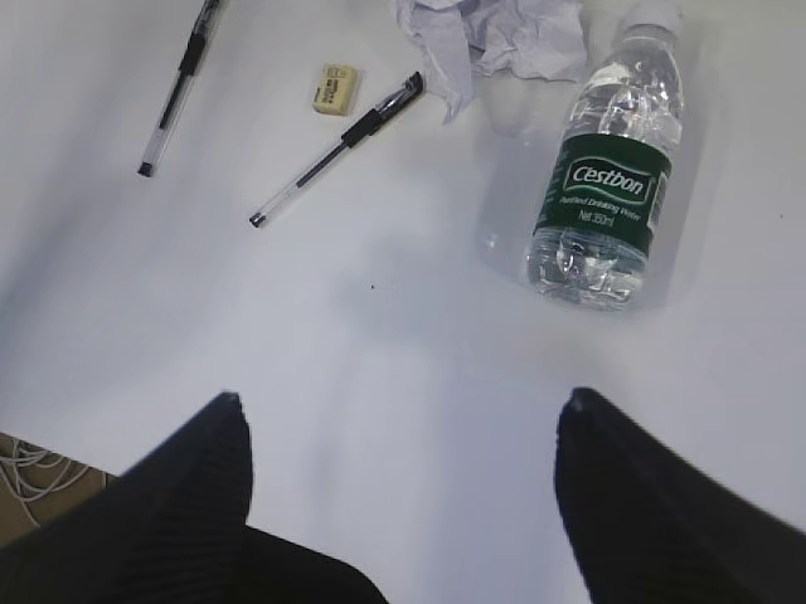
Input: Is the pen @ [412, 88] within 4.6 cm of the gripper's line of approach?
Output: Yes.
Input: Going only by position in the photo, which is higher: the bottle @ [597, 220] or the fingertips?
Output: The bottle @ [597, 220].
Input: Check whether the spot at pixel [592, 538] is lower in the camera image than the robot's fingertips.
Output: Yes.
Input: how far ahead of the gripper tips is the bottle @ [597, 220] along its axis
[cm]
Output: 19.2 cm.
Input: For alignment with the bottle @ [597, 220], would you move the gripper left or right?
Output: Right.
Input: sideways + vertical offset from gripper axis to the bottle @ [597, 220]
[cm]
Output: Right 10.3 cm, then down 2.9 cm.
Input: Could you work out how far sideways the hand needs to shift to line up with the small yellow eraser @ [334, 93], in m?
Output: Left 0.037 m.
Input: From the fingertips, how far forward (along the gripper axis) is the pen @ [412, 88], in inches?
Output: 12.9 in.
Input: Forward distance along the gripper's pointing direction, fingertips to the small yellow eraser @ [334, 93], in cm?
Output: 33.4 cm.
